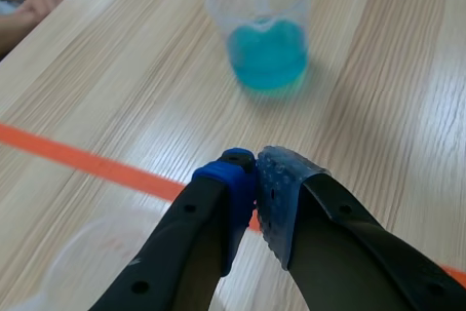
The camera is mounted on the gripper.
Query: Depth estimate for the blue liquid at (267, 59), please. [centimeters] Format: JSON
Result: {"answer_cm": 35.6}
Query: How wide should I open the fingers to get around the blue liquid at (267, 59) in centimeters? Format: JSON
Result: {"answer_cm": 7.0}
